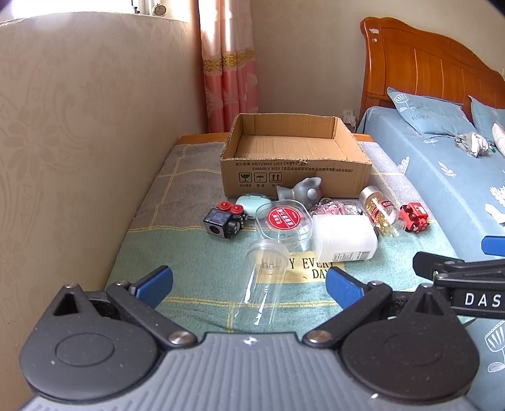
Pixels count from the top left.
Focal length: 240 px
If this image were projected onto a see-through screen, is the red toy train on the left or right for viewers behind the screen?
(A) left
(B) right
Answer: (A) left
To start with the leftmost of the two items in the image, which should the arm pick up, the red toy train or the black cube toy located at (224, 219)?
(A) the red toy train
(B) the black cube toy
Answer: (B) the black cube toy
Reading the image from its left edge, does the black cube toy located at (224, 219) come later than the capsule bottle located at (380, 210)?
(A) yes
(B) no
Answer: (B) no
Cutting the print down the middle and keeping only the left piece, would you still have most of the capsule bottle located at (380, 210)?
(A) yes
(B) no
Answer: (B) no
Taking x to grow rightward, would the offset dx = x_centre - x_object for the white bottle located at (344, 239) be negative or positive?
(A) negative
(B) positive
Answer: (A) negative
